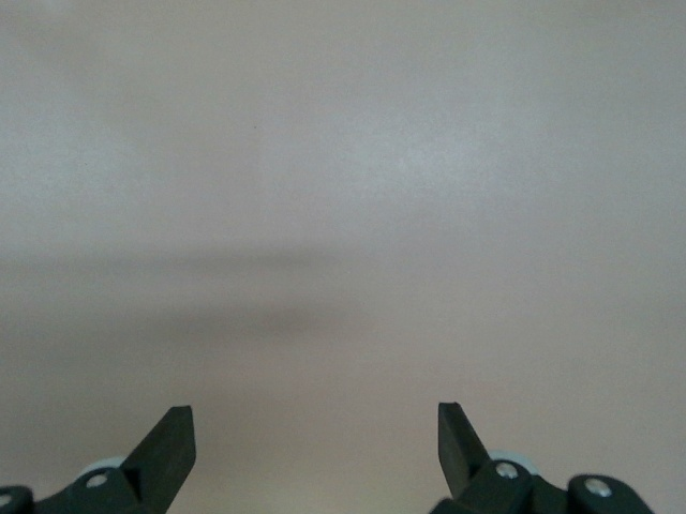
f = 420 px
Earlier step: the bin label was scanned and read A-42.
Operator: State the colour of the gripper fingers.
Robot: The gripper fingers are black.
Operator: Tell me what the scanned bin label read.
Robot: A-42
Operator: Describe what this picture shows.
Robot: Two black gripper fingers reach in from the bottom edge in front of a plain, pale beige-grey surface with soft light reflections and faint shadows.
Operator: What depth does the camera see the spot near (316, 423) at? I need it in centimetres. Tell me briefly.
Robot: About 64.8 cm.
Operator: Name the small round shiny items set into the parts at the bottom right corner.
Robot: Screws or bolt heads
